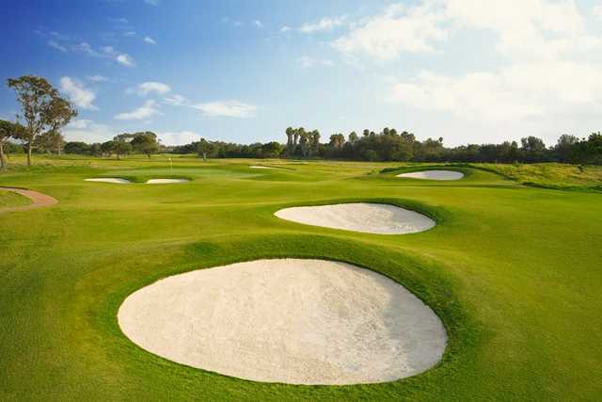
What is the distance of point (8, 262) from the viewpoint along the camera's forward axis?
1105 centimetres

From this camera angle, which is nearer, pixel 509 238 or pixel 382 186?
pixel 509 238

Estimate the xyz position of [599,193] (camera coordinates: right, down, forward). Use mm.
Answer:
(19995, -504, 24969)

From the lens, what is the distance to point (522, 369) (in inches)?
262

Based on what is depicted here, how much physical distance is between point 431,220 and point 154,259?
1223 centimetres

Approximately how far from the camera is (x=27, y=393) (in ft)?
18.8

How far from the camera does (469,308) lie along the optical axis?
29.1 ft

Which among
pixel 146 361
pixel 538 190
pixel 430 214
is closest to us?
pixel 146 361

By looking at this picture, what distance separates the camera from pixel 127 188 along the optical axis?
99.4ft

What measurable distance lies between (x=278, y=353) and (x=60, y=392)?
12.3 feet

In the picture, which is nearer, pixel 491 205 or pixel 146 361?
pixel 146 361

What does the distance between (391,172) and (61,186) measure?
103 feet

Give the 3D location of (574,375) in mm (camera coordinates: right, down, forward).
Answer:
(4743, 3020, 6473)

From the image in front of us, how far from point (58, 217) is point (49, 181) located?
2572 centimetres

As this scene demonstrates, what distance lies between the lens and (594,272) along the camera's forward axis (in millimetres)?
11008

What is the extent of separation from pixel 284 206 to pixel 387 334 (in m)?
11.6

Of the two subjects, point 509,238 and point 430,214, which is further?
point 430,214

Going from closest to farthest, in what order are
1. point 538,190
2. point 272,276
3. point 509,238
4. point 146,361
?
point 146,361
point 272,276
point 509,238
point 538,190

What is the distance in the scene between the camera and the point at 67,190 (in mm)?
25656

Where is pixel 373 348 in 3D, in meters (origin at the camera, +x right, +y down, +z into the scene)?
(1.55, 3.14, 7.92)

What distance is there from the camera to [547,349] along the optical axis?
283 inches

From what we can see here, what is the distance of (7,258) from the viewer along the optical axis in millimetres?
11359

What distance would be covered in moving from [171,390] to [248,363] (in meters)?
1.62
